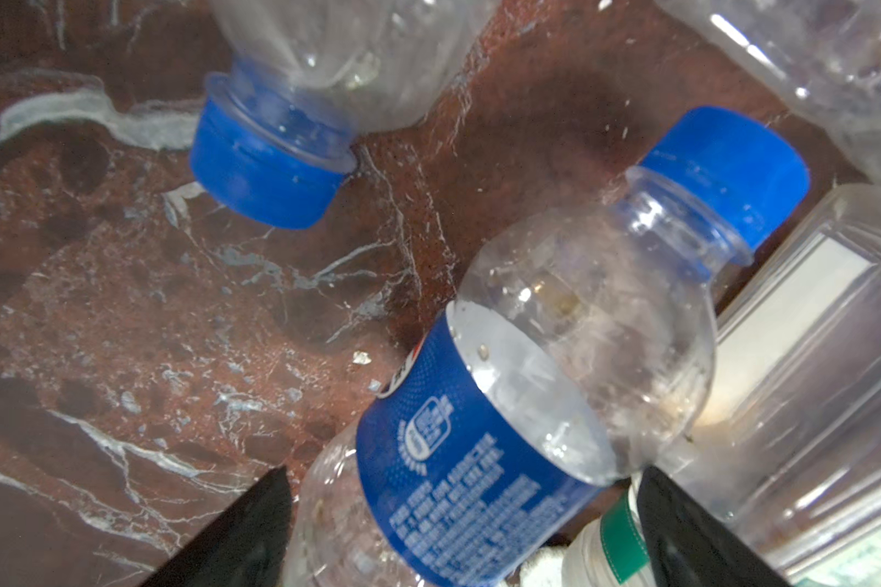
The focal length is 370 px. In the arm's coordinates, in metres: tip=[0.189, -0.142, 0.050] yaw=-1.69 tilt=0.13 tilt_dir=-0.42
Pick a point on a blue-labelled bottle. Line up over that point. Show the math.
Blue-labelled bottle: pixel (474, 452)
Where the gripper would land: (460, 494)
Gap right in the picture ≈ 0.002 m
Gap up in the picture ≈ 0.024 m
Picture right, in the arm's axes = (cos(yaw), sin(yaw)) = (cos(-1.69), sin(-1.69)) = (-0.119, -0.993)
Picture up, in the arm's axes = (-sin(yaw), cos(yaw)) = (0.993, -0.119)
Move = gap right * picture right + gap up * picture up = 0.002 * (-0.119, -0.993) + 0.024 * (0.993, -0.119) = (0.024, -0.005) m
New position = tip + move = (0.189, -0.142) + (0.024, -0.005) = (0.213, -0.147) m
Length of the move = sqrt(0.024^2 + (-0.005)^2) = 0.025 m
Lined up to begin with (within 0.02 m)? 0.025 >= 0.02, so no
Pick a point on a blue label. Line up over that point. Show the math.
Blue label: pixel (467, 495)
Where the gripper would land: (460, 494)
Gap right in the picture ≈ 0.000 m
Gap up in the picture ≈ 0.015 m
Picture right, in the arm's axes = (cos(yaw), sin(yaw)) = (cos(-1.69), sin(-1.69)) = (-0.119, -0.993)
Picture up, in the arm's axes = (-sin(yaw), cos(yaw)) = (0.993, -0.119)
Move = gap right * picture right + gap up * picture up = 0.000 * (-0.119, -0.993) + 0.015 * (0.993, -0.119) = (0.015, -0.002) m
New position = tip + move = (0.189, -0.142) + (0.015, -0.002) = (0.204, -0.144) m
Length of the move = sqrt(0.015^2 + (-0.002)^2) = 0.015 m
Lined up to begin with (within 0.02 m)? 0.015 < 0.02, so yes
